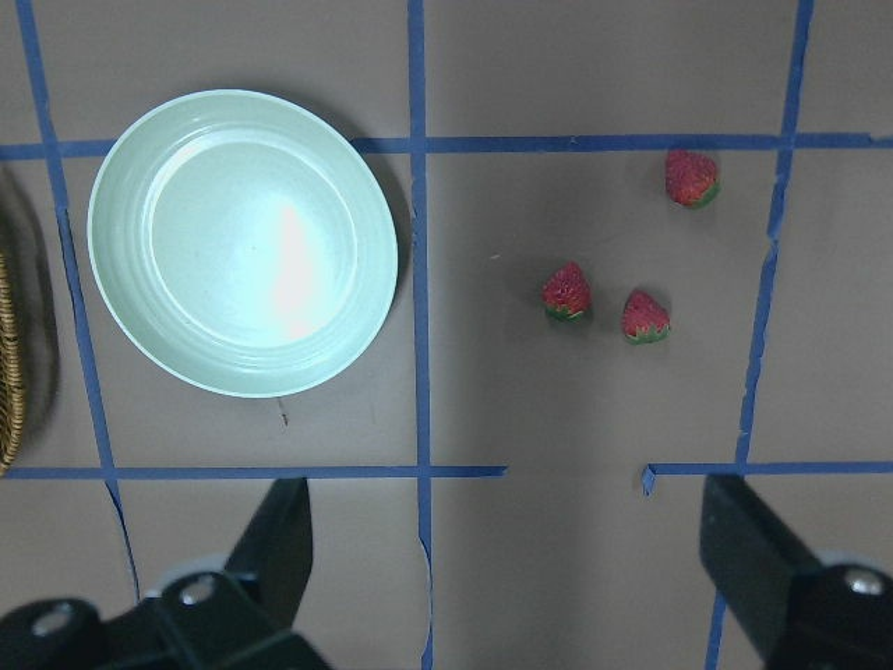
planar gripper move to the mint-green plate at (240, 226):
Left: 6.3 inches; up: 2.0 inches
fingertip plane to the mint-green plate:
11.2 inches
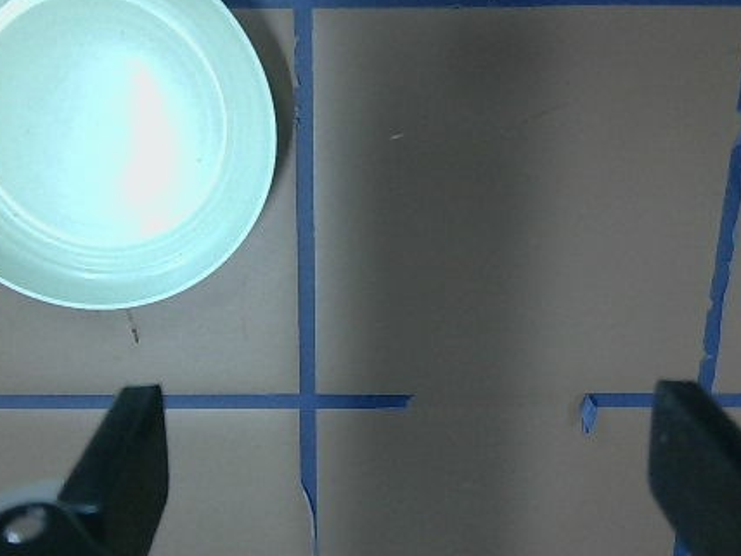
planar gripper move to the mint-green plate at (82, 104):
Left: 6.3 inches; up: 1.4 inches
fingertip plane to the mint-green plate:
11.1 inches
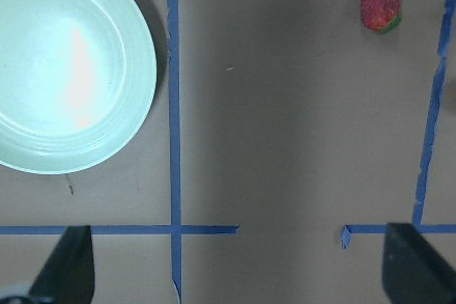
planar gripper move to the mint-green plate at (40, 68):
Left: 6.3 inches; up: 1.0 inches
fingertip plane to the mint-green plate:
10.9 inches
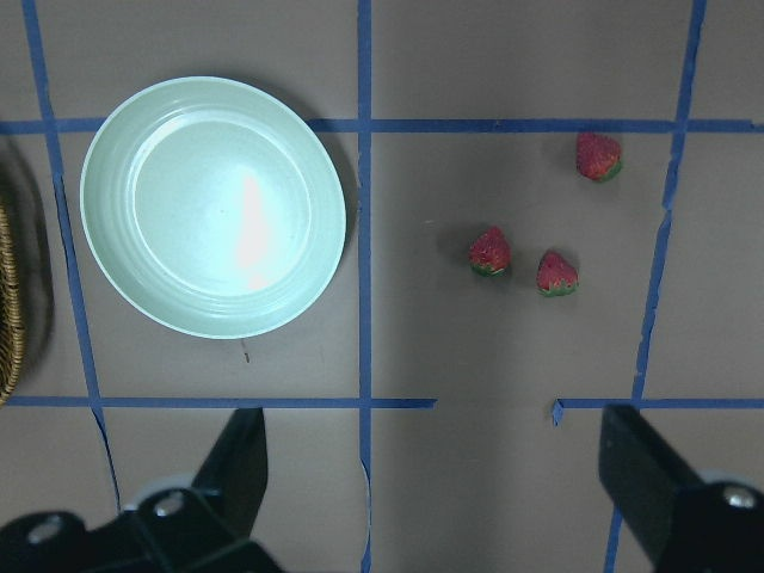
planar gripper move to the mint-green plate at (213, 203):
Left: 6.1 inches; up: 1.7 inches
fingertip plane to the mint-green plate:
11.2 inches
